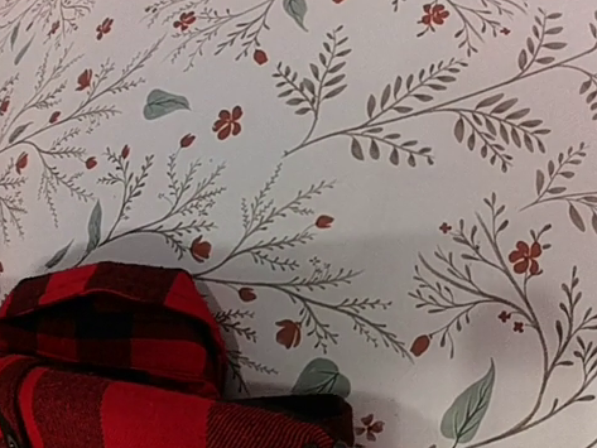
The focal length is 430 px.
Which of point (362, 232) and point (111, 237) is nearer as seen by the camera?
point (362, 232)

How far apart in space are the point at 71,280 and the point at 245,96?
4.67 inches

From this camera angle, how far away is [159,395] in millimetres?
112

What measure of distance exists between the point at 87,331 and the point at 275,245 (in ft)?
0.316

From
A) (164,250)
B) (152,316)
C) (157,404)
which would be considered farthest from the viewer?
(164,250)

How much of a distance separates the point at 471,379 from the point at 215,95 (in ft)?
0.563

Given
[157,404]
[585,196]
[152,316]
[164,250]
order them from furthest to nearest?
[164,250] > [152,316] > [585,196] > [157,404]

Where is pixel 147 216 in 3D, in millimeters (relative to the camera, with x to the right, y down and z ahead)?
(-75, -4, 205)

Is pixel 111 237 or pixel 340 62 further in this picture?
pixel 111 237

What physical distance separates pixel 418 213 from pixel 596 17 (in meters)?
0.126

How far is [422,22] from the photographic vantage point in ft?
0.571

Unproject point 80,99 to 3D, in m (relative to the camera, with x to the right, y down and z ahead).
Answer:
(-0.140, -0.081, 0.245)

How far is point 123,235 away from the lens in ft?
0.686

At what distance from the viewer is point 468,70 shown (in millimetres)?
163

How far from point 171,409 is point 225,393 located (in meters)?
0.069

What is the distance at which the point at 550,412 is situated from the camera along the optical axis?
0.128 metres

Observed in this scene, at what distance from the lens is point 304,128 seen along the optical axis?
7.23 inches

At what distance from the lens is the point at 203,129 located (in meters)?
0.203

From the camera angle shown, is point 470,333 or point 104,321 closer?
point 470,333

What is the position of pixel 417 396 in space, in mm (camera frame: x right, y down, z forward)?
(44, 64, 147)

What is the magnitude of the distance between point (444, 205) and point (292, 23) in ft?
0.383

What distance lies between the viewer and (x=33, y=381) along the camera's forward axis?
13.1cm

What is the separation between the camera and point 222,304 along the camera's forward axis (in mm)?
181
